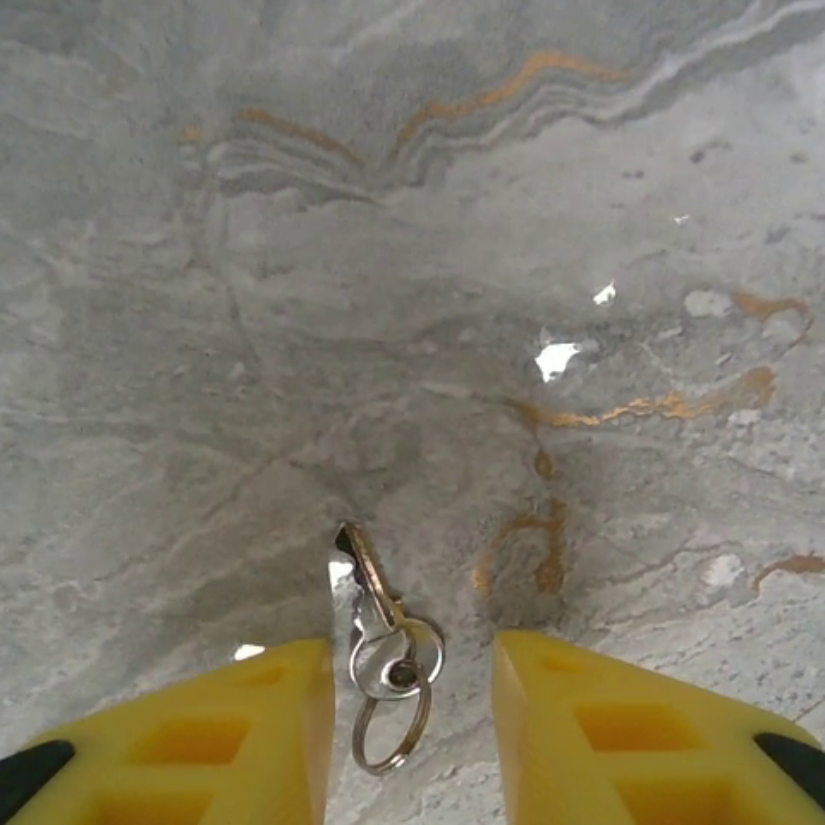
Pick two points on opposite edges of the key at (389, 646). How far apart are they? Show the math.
True size ≈ 1.4 cm
Endpoints: (351, 650), (443, 642)
Size in the image = sqrt((443 - 351)^2 + (650 - 642)^2) = 92 px
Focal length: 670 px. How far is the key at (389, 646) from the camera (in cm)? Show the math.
Depth = focal length * true size / size in the image = 670 * 1.4 / 92 = 10.2 cm
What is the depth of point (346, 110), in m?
0.07
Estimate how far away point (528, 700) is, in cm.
7.2
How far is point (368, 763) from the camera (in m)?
0.11
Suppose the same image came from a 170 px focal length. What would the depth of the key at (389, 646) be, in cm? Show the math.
Depth = focal length * true size / size in the image = 170 * 1.4 / 92 = 2.6 cm
